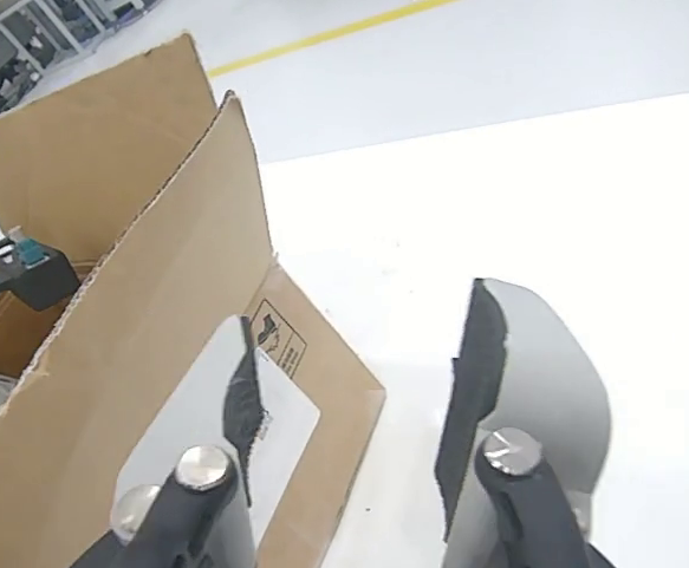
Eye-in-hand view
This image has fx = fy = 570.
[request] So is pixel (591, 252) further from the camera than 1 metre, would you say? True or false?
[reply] False
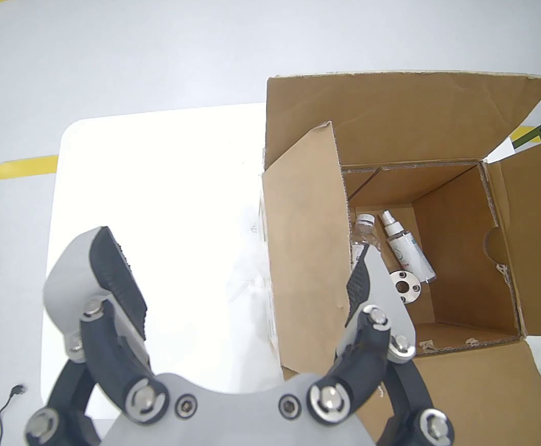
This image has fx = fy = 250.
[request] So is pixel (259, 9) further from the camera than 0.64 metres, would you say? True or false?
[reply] True
